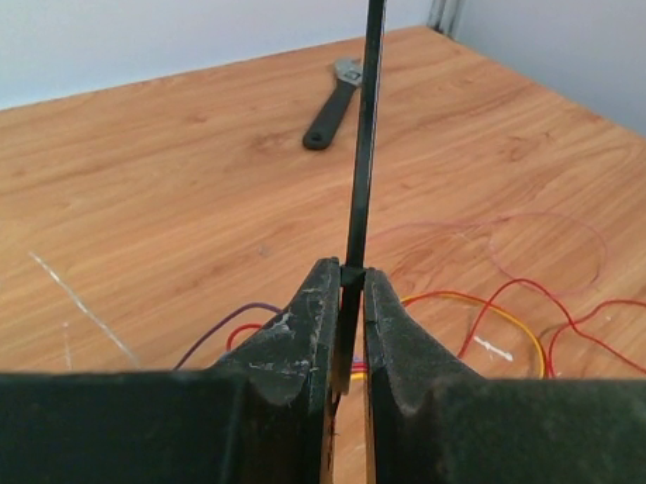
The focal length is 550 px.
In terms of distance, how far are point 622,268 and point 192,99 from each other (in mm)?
402

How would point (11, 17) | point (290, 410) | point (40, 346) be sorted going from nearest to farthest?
point (290, 410) → point (40, 346) → point (11, 17)

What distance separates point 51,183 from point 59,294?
114 mm

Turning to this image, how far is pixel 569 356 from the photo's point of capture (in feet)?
1.103

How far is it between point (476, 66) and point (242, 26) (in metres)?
0.286

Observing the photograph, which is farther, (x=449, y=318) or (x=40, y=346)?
(x=449, y=318)

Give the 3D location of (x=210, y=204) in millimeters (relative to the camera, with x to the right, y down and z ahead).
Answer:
(-82, -28, 409)

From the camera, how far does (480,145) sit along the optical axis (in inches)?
20.43

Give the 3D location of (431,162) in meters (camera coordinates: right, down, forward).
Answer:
(0.097, -0.071, 0.485)

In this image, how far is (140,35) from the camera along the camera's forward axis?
0.536m

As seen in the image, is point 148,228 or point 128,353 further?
point 148,228

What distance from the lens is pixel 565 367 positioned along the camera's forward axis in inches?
12.97

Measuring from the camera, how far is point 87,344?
309 millimetres

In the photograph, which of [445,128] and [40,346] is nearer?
[40,346]

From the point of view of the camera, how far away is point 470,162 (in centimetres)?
49.2

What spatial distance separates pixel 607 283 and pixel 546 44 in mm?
425

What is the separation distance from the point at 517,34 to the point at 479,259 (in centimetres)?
46.5

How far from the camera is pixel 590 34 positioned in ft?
2.084

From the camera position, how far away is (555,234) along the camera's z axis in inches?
16.80

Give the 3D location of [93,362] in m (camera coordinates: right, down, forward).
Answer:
(-0.121, 0.063, 0.301)

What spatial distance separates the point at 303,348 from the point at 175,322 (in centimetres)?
24.9

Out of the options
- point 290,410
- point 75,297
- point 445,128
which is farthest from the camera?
point 445,128

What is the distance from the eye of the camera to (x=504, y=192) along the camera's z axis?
46.4 cm
